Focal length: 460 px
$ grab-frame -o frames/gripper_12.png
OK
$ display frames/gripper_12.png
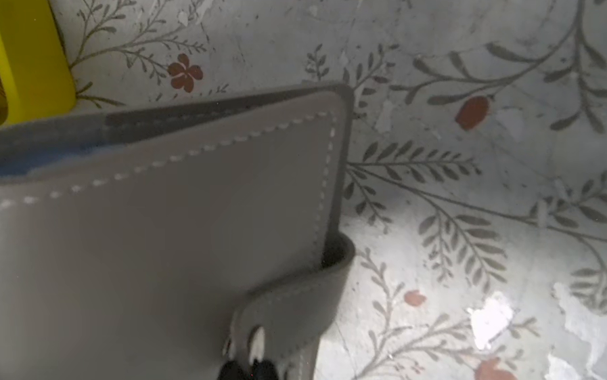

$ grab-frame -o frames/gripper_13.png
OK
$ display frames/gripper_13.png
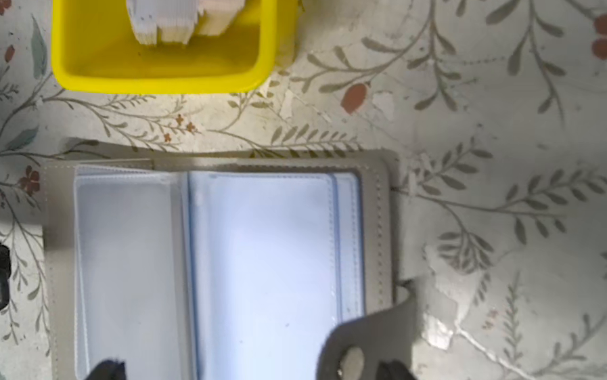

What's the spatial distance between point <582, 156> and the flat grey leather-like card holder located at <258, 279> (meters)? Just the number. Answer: 0.113
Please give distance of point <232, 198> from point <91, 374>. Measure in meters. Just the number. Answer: 0.095
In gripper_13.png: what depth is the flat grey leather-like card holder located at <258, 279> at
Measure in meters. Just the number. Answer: 0.179
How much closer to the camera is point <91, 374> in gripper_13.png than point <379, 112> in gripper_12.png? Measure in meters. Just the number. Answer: 0.064
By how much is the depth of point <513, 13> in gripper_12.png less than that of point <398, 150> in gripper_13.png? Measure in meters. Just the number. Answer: 0.026
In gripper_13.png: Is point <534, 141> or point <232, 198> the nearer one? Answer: point <534, 141>
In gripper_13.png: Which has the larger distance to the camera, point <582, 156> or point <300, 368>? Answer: point <300, 368>
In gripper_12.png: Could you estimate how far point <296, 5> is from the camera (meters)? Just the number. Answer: 0.152
